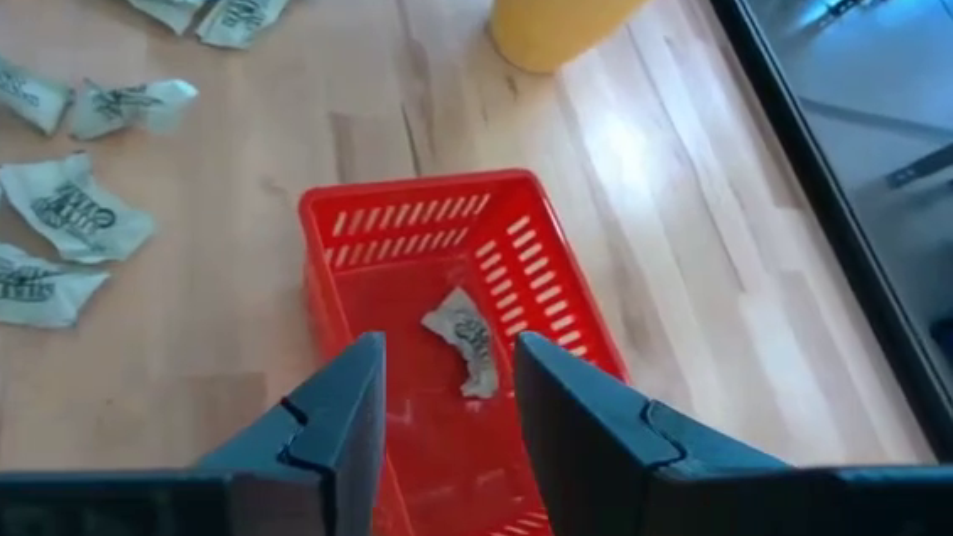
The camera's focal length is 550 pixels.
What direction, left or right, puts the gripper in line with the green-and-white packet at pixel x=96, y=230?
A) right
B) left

B)

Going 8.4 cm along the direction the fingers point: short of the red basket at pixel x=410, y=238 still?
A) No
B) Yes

B)

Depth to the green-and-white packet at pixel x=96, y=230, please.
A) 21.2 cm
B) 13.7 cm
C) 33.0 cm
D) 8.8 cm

A)

